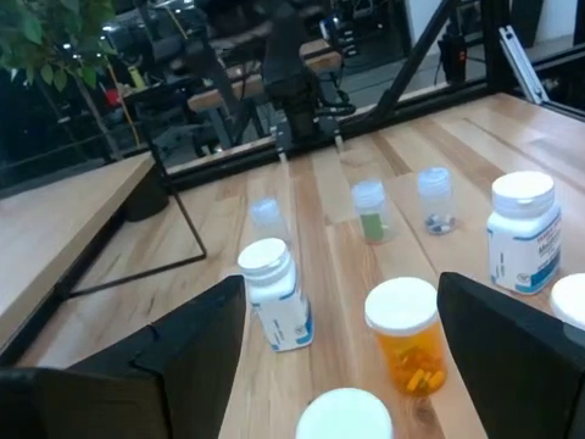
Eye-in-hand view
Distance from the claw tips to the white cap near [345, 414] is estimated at 101 millimeters.
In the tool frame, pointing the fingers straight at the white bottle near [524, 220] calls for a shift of 140 millimeters right and 34 millimeters down.
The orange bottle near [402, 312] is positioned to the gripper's right.
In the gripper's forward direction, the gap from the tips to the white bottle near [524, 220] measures 158 millimeters.
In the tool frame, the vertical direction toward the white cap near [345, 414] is down.
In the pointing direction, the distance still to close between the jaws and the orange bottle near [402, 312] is 100 millimeters.
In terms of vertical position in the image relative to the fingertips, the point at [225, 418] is further down.
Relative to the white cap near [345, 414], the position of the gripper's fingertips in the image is higher.
